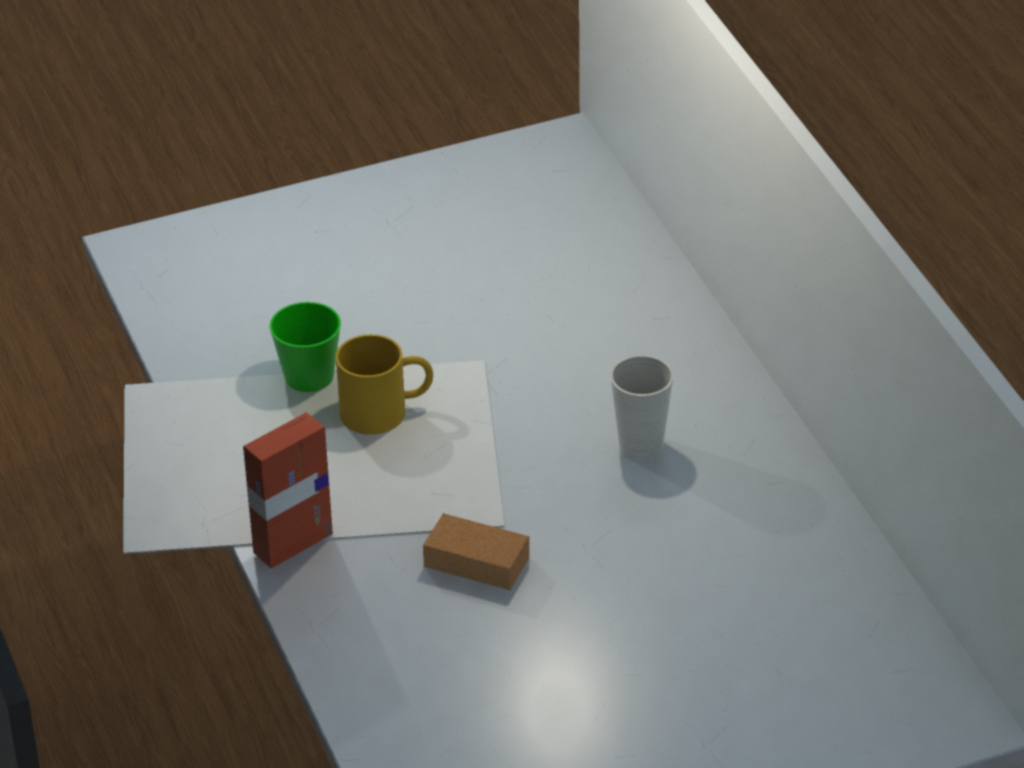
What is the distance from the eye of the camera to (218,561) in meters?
4.819

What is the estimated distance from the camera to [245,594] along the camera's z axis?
4.764m

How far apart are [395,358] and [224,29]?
81.19 inches

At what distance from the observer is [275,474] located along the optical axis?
3.683 metres

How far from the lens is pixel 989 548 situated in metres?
3.510

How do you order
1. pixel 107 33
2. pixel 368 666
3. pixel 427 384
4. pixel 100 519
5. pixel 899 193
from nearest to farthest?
pixel 368 666, pixel 427 384, pixel 100 519, pixel 899 193, pixel 107 33

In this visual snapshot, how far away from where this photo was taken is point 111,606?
475.0 cm

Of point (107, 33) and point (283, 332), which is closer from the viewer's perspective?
point (283, 332)

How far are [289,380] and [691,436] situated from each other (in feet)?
1.637

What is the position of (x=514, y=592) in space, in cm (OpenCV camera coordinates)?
(0.3, 23.9, 373.2)

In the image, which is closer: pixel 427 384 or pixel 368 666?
pixel 368 666

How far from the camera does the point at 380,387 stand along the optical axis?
389.4 cm

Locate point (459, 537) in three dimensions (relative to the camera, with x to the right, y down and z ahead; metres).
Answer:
(-0.060, 0.177, 3.752)

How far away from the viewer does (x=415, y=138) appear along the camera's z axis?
5613mm

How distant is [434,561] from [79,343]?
1598mm

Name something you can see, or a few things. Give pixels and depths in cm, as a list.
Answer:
- cup (641, 405): 382.7 cm
- mug (375, 383): 388.8 cm

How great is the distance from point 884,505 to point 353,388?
649 millimetres

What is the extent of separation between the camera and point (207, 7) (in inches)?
233.48
